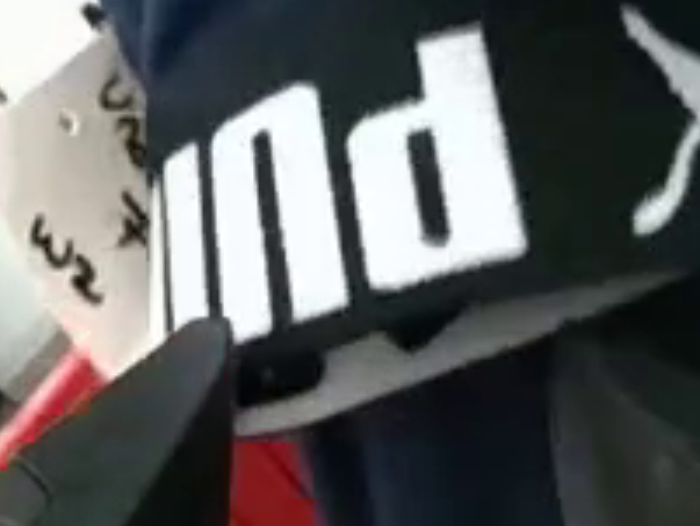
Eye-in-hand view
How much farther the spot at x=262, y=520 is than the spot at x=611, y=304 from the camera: 0.349 m.
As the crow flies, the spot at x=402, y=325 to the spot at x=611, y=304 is 0.019 m.
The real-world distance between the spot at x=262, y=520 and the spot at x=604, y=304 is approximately 0.368 m.
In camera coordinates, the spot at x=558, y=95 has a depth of 0.103 m.
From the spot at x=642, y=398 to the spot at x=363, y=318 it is 0.027 m.
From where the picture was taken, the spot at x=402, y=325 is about 0.105 m away.
